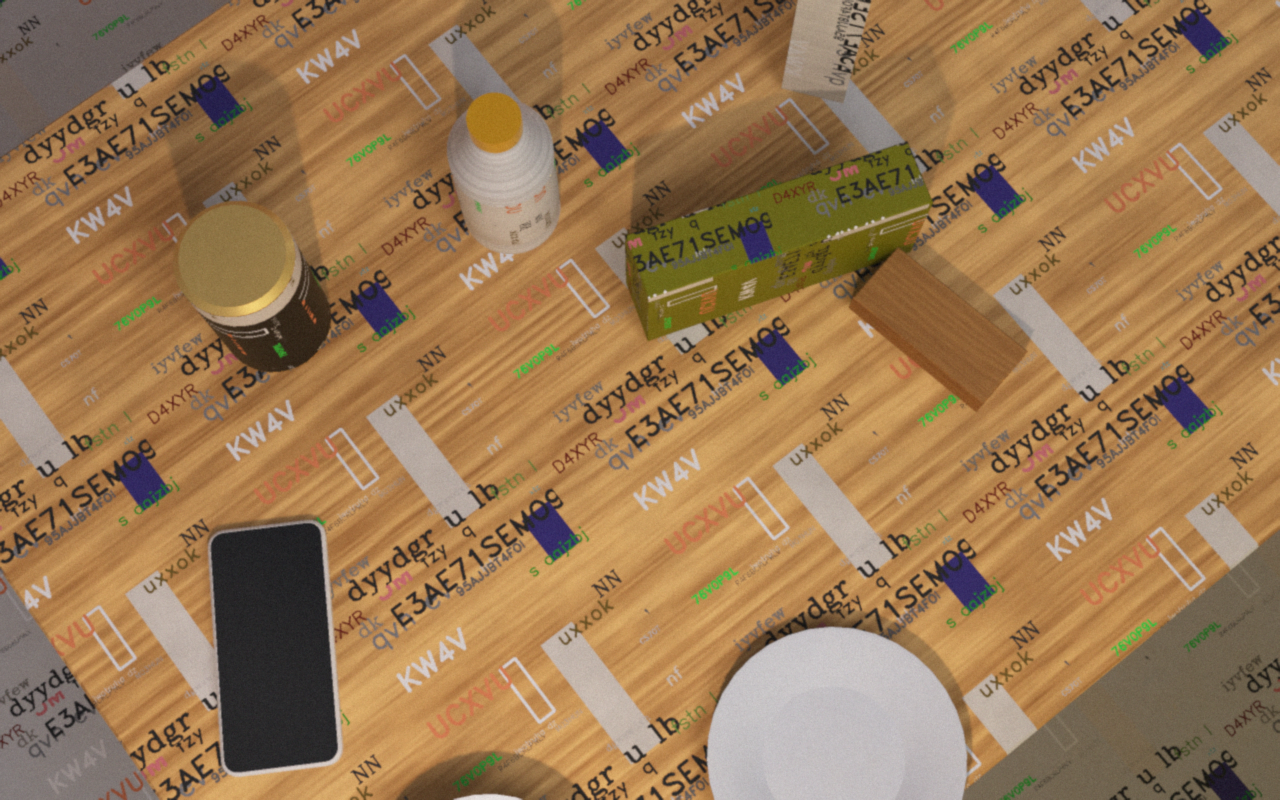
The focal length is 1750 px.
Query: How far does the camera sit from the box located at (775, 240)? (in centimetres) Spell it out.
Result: Ninety-eight centimetres
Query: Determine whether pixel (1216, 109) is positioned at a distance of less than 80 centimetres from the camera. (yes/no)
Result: No
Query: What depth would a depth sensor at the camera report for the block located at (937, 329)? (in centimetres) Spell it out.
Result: One hundred three centimetres
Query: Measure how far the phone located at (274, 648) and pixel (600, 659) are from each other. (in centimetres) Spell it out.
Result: Nineteen centimetres
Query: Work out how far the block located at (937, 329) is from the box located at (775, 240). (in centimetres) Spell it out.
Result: Twelve centimetres
